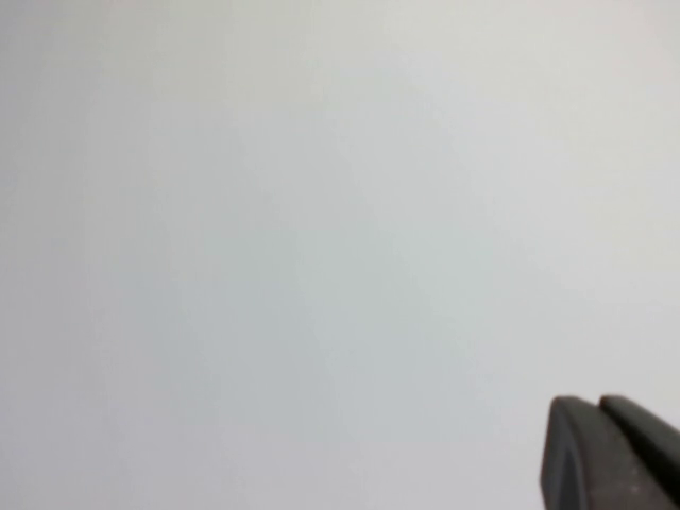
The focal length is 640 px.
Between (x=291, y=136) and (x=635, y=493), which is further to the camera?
(x=291, y=136)

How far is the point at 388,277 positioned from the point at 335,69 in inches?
7.33

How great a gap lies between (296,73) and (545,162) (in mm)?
222

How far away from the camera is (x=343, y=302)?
1.739 feet

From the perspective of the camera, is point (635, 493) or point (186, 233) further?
point (186, 233)

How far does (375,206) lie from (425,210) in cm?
4.1

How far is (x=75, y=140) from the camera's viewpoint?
57.1cm

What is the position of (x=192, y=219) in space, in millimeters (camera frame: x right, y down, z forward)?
(-124, -43, 551)

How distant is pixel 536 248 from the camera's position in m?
0.52

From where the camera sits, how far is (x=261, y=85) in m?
0.56

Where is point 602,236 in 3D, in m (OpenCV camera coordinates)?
(0.210, -0.026, 0.515)

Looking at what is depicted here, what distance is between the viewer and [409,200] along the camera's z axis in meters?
0.54

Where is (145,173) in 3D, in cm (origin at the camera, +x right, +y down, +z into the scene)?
(-16.7, -8.3, 56.1)

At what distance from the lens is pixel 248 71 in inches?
22.19

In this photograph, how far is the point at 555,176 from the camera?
1.723 ft

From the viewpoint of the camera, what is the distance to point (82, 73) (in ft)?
1.90

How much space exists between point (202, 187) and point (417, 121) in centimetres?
19.1

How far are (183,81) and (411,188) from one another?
22.2cm

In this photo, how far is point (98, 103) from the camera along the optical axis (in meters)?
0.57

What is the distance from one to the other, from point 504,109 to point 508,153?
0.04 meters
